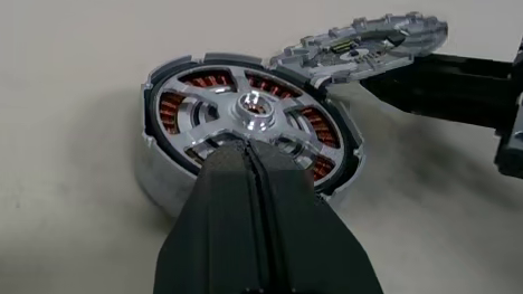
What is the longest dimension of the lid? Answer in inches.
3.1 in

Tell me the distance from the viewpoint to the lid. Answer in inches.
8.3 in

